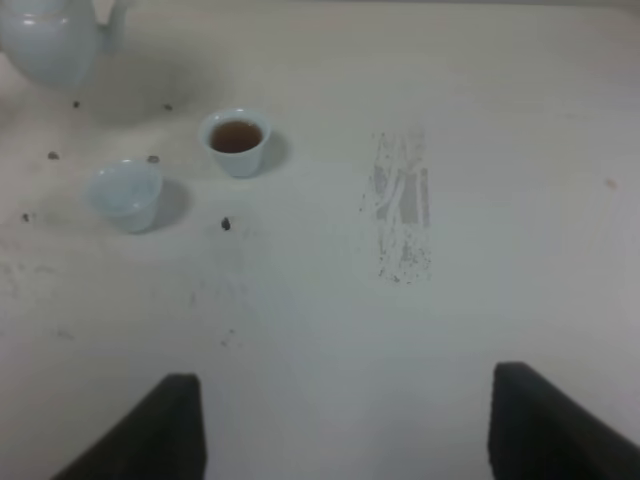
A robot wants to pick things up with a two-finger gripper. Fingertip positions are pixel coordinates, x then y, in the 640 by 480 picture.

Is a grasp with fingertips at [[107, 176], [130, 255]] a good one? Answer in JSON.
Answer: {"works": true}

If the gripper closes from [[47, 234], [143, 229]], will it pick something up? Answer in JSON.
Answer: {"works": false, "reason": "finger_hits_object"}

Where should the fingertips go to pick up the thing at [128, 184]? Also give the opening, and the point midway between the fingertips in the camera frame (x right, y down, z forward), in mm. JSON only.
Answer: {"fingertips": [[84, 231], [169, 182]], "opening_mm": 76, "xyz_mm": [-151, -28, 478]}

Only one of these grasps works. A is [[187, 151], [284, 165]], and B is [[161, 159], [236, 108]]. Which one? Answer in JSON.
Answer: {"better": "A", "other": "misses"}

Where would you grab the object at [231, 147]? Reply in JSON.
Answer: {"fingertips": [[184, 149], [291, 154]]}

